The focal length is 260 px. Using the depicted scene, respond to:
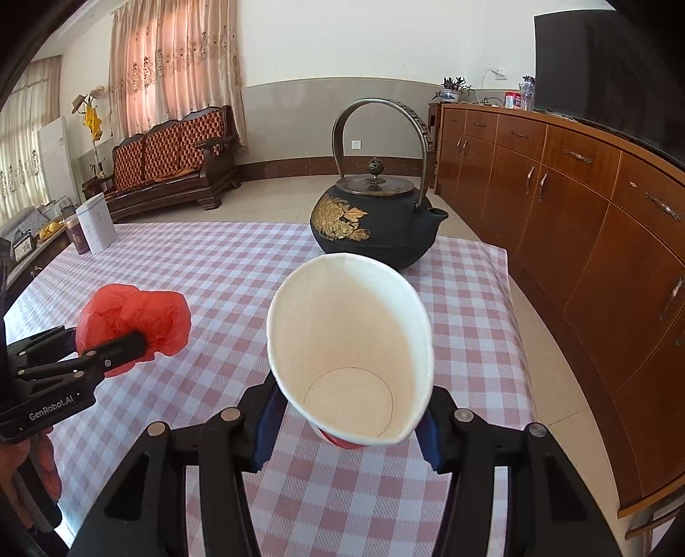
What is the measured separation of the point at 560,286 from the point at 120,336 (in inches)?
43.55

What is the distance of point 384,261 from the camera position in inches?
10.21

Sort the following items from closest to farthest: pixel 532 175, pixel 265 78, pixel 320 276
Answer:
pixel 320 276
pixel 532 175
pixel 265 78

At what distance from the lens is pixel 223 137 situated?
1.782 m

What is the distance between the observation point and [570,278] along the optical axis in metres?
0.660

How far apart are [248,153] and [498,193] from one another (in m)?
2.193

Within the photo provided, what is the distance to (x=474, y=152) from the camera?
1.229 metres

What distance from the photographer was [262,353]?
21.5cm

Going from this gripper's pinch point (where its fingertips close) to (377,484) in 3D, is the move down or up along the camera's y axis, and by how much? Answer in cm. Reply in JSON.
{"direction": "down", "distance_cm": 8.0}

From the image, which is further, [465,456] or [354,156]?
[354,156]

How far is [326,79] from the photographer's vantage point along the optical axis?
1.732 meters

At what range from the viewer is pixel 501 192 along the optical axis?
1045 millimetres

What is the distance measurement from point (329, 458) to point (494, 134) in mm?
1461

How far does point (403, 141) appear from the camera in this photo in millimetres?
2117

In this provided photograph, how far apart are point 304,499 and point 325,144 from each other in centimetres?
253.0

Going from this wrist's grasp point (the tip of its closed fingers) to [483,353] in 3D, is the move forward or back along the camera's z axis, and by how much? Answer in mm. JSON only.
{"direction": "forward", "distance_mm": 75}

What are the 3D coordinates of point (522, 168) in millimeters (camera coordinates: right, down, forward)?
(761, -547, 846)

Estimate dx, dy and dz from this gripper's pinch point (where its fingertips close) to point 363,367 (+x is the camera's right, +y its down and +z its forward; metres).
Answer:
(0.008, 0.001, 0.004)

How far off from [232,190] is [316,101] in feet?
3.712

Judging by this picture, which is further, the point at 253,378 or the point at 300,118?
the point at 300,118

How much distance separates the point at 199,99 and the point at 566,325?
313.2 centimetres

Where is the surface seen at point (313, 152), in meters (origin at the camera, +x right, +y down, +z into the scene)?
(-0.300, -1.338, 2.187)

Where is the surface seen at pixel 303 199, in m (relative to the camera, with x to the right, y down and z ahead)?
(-0.304, -0.693, 1.801)

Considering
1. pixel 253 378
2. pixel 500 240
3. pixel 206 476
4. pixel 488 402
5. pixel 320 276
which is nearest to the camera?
pixel 206 476

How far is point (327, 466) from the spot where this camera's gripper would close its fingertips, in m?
0.074

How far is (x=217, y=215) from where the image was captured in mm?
1692

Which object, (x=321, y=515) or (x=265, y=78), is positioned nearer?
(x=321, y=515)
